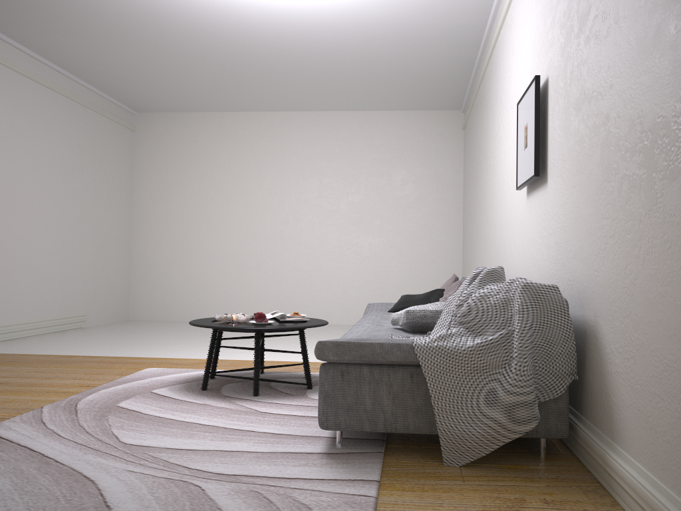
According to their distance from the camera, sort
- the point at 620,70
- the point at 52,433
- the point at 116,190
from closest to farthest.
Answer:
the point at 620,70 < the point at 52,433 < the point at 116,190

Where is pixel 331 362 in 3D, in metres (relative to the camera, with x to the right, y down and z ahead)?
(-0.14, 0.47, 2.58)

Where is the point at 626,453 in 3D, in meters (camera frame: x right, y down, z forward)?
(0.91, 0.68, 2.04)

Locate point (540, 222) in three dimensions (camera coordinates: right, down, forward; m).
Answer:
(1.03, -0.20, 3.46)

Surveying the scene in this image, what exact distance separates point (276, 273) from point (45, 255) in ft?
10.3

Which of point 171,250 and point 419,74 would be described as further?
point 171,250

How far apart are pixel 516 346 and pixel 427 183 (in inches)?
257

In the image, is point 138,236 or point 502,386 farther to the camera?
point 138,236

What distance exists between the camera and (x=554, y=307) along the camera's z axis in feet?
8.12

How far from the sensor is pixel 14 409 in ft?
10.7

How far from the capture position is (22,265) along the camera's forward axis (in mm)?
6561

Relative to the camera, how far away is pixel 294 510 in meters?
1.93

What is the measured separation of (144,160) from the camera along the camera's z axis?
9120 mm

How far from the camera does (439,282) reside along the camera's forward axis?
8.71 metres

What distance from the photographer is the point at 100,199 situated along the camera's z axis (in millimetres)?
8175

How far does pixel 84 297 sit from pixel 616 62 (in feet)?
24.3

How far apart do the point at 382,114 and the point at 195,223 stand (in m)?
3.29

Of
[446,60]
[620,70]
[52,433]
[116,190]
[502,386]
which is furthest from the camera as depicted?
[116,190]

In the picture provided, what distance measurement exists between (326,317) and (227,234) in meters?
1.97

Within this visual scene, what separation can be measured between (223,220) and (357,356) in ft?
22.6

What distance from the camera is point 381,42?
20.4ft

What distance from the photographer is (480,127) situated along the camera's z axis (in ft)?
21.6

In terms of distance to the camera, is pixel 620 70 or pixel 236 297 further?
pixel 236 297
